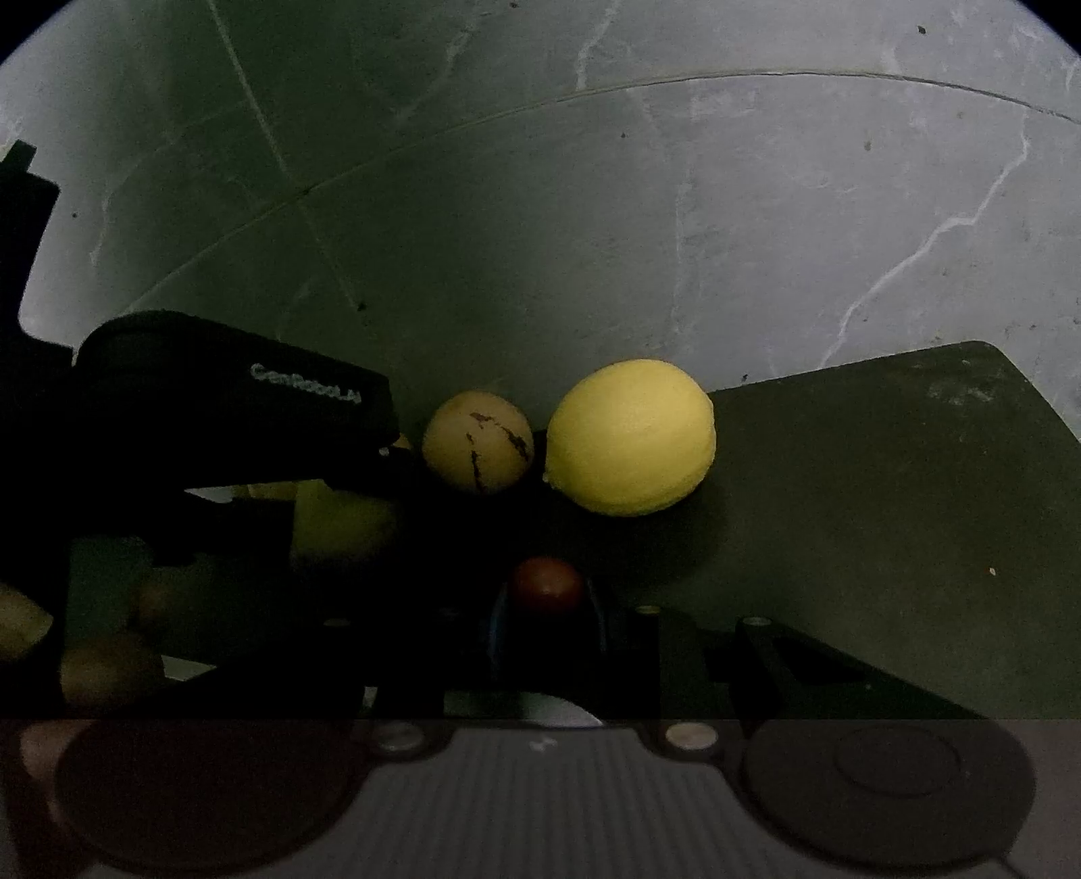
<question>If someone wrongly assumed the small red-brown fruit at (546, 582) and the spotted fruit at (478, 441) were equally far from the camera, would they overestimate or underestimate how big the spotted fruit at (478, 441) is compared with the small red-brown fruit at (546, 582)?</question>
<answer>underestimate</answer>
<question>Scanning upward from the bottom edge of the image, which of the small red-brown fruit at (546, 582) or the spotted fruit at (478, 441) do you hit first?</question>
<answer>the small red-brown fruit</answer>
